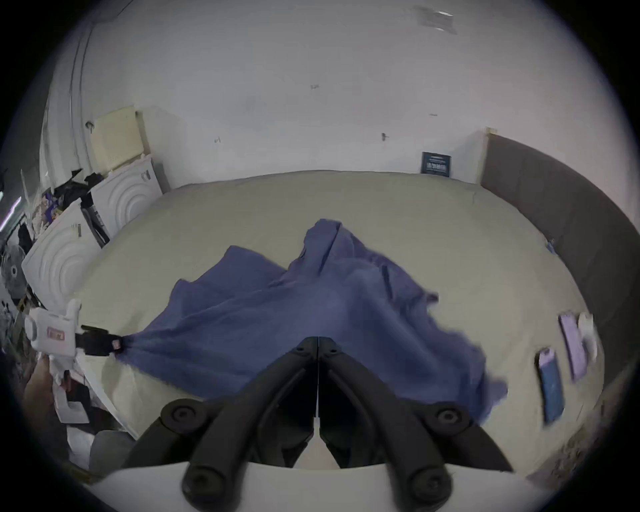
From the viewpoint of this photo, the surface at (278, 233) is 48 centimetres away.
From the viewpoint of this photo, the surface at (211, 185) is 97 centimetres away.
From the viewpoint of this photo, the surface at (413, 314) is 26 centimetres away.
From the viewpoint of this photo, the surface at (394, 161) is 89 centimetres away.
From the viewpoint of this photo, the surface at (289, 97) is 74 centimetres away.
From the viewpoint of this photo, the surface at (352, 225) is 48 centimetres away.
